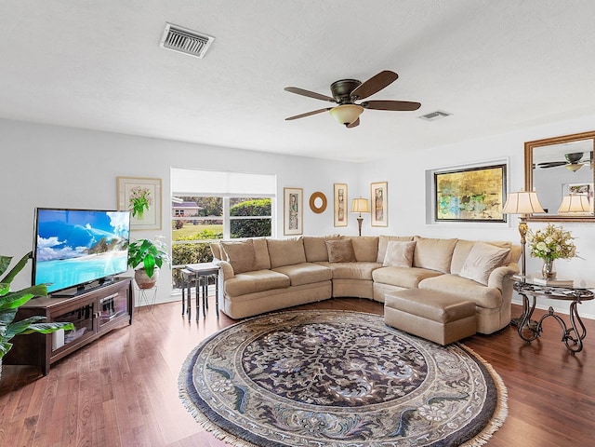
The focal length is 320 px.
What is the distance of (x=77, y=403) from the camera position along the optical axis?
228cm

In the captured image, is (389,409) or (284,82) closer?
(389,409)

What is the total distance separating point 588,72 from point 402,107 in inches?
62.7

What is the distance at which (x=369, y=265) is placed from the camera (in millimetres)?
5199

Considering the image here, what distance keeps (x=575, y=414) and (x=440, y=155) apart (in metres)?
4.37

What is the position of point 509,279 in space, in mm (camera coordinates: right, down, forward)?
(2404, 637, 3629)

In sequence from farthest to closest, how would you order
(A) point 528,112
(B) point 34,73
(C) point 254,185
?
(C) point 254,185 → (A) point 528,112 → (B) point 34,73

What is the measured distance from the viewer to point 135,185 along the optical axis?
15.5ft

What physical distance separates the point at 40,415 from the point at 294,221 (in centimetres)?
474

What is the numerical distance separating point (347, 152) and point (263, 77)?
3518 millimetres

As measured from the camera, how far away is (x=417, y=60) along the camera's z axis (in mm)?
2480

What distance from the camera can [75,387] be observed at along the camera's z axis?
8.20 feet

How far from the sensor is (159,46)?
223 cm

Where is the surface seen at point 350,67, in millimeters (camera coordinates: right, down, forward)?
(430, -1252, 2578)

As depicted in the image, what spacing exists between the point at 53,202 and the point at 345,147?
4.40 metres

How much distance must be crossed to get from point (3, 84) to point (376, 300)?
16.4 feet

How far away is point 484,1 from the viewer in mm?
1806

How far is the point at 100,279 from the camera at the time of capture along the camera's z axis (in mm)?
3645

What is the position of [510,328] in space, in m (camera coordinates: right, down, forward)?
(2.48, 1.22, 3.72)

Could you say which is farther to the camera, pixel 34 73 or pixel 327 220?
pixel 327 220

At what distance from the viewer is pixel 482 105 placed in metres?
3.53

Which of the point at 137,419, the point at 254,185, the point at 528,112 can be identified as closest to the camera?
the point at 137,419

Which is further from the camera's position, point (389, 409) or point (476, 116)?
point (476, 116)
